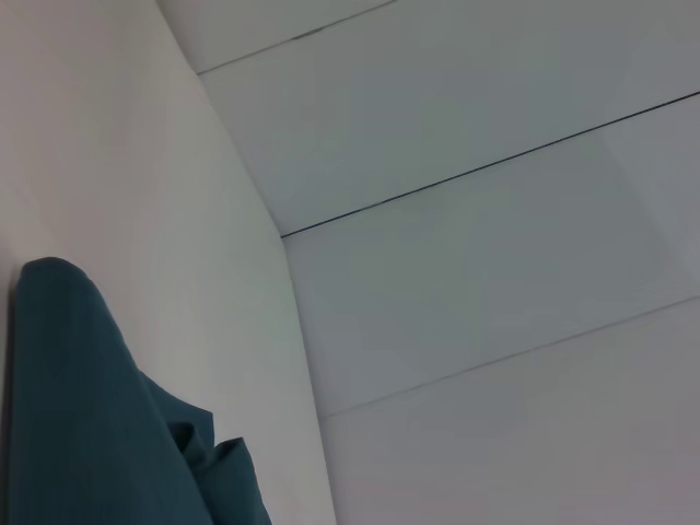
lens-to-spot at (x=595, y=407) distance (metres) ... 0.916
lens-to-spot at (x=267, y=109) distance (metres) ... 1.023
camera range to the spot at (x=385, y=243) (metres) ... 1.177
